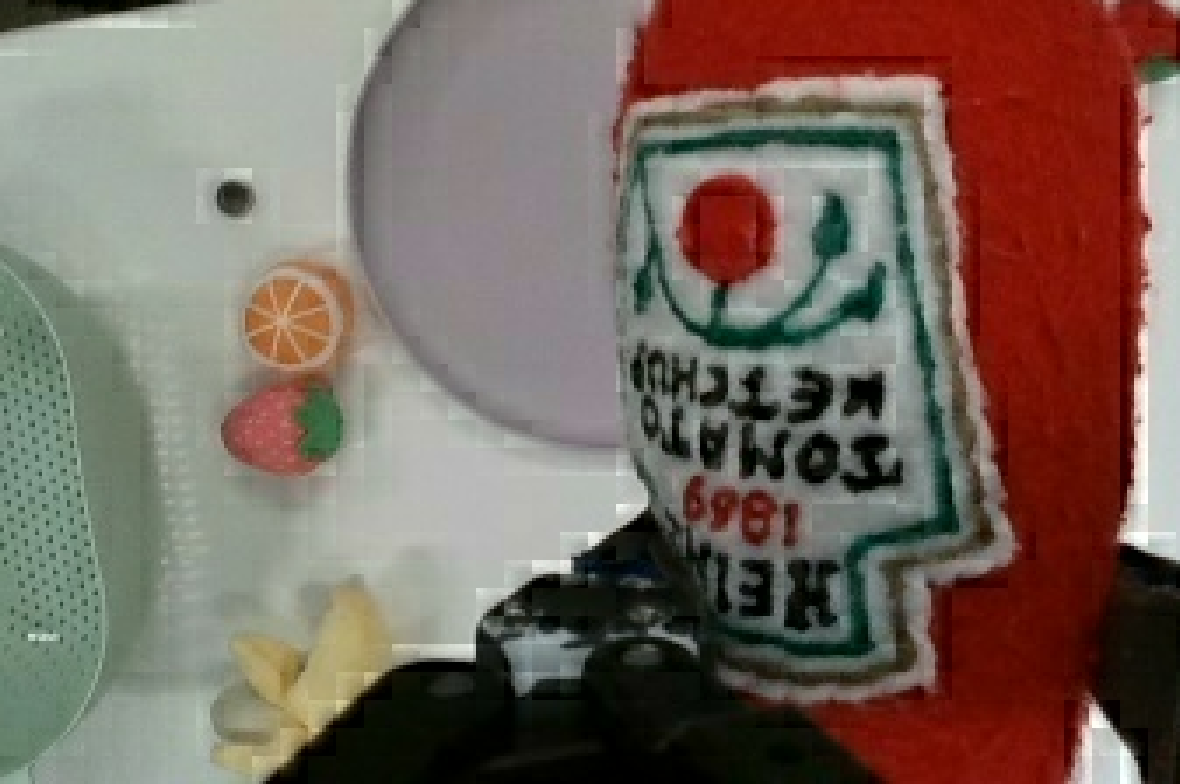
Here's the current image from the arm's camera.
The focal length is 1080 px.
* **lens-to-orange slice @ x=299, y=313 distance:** 472 mm
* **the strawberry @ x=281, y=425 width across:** 47 mm
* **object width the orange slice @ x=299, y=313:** 44 mm
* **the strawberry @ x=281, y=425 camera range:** 460 mm
